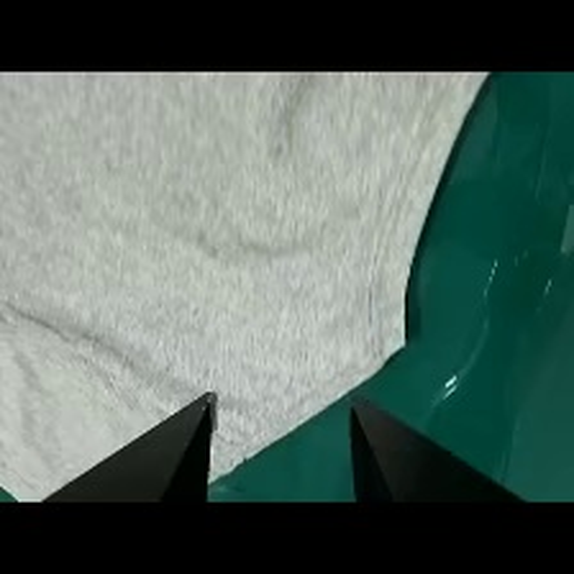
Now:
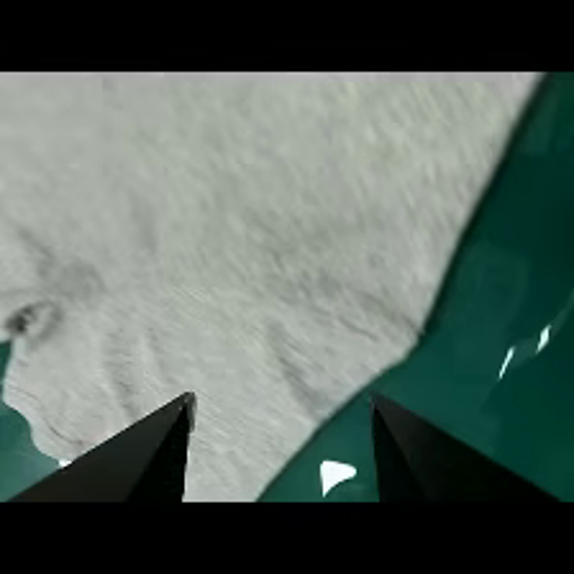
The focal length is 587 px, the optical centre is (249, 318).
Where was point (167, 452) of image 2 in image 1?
on the gripper
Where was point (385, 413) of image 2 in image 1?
on the gripper
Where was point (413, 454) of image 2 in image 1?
on the gripper
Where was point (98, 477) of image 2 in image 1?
on the gripper
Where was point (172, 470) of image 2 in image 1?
on the gripper
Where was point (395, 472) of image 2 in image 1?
on the gripper
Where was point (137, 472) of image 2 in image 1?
on the gripper
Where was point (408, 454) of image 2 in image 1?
on the gripper
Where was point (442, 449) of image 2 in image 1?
on the gripper
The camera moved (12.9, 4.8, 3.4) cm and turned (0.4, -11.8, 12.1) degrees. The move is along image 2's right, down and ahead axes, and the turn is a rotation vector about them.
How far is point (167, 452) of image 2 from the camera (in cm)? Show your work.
Match in image 1: it moves with the camera, so can't triangulate
Depth by eye ≈ 14.1 cm
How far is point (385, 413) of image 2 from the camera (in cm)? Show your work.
Match in image 1: it moves with the camera, so can't triangulate
Depth by eye ≈ 14.5 cm
